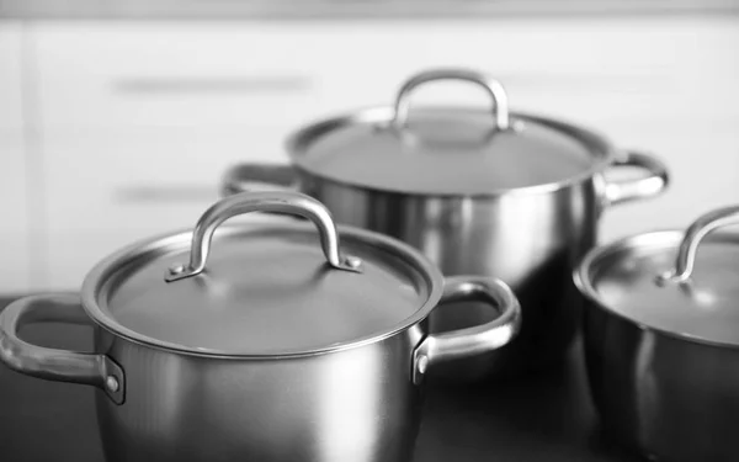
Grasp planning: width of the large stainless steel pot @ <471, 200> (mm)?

221

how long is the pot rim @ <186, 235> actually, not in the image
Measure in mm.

218

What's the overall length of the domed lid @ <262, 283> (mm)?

210

